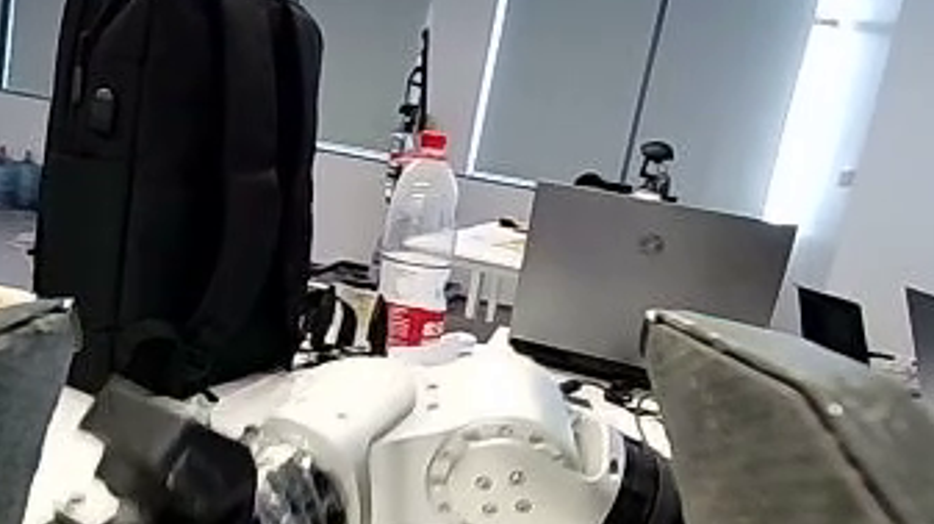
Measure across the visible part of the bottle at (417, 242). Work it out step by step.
Physical size: about 7.7 cm
Edge pixels: (383, 239), (452, 246)
Size in pixels = sqrt((452 - 383)^2 + (246 - 239)^2) = 69 px
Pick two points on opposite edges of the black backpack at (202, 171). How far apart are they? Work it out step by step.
Physical size: about 25.0 cm
Edge pixels: (45, 161), (308, 178)
Size in pixels = sqrt((308 - 45)^2 + (178 - 161)^2) = 264 px
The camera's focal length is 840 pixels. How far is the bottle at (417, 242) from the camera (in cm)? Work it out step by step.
Distance from the camera = focal length * physical size / size in pixels = 840 * 7.7 / 69 = 93.7 cm
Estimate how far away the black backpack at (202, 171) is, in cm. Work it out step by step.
Distance from the camera = focal length * physical size / size in pixels = 840 * 25.0 / 264 = 79.5 cm
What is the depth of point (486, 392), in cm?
30.9
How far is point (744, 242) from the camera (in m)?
1.089
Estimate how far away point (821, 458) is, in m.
0.065
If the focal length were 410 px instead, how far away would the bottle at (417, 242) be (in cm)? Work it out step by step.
Distance from the camera = focal length * physical size / size in pixels = 410 * 7.7 / 69 = 45.8 cm
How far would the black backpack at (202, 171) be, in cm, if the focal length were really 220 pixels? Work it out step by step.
Distance from the camera = focal length * physical size / size in pixels = 220 * 25.0 / 264 = 20.8 cm
